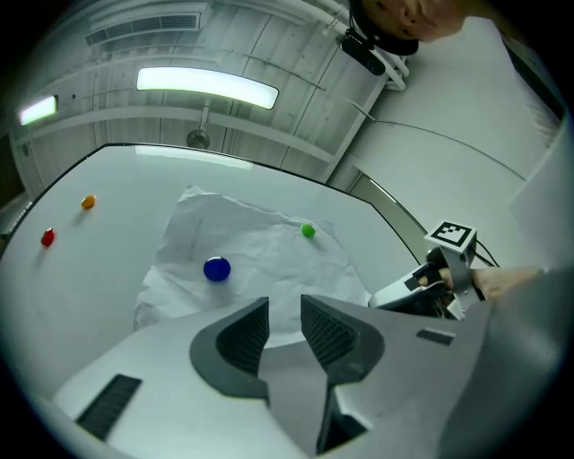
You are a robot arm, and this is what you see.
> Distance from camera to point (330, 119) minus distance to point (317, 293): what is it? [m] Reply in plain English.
by 1.192 m
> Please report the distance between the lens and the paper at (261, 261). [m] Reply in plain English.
That's 0.175 m.
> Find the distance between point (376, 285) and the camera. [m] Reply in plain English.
0.232 m.
